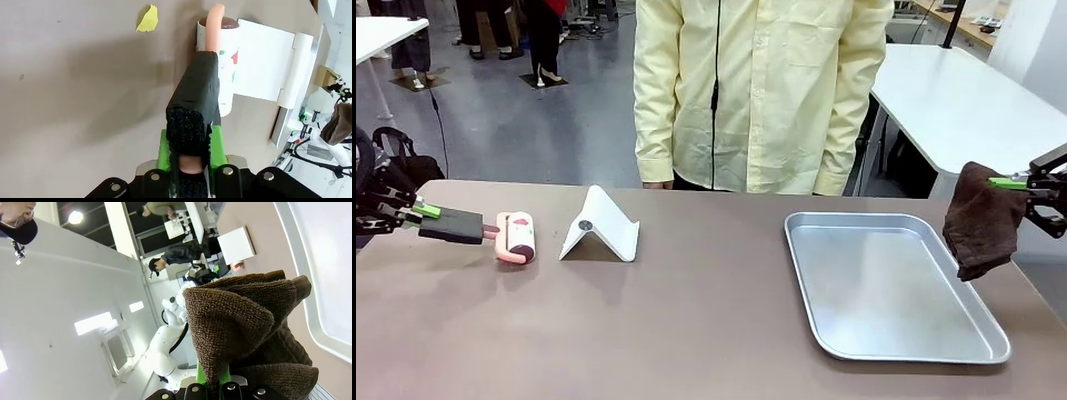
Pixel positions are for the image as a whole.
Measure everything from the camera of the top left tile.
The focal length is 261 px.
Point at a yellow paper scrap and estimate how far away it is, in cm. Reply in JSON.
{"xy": [146, 18], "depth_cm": 20.5}
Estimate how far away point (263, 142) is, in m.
0.697
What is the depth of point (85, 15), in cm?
15.9
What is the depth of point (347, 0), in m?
3.539
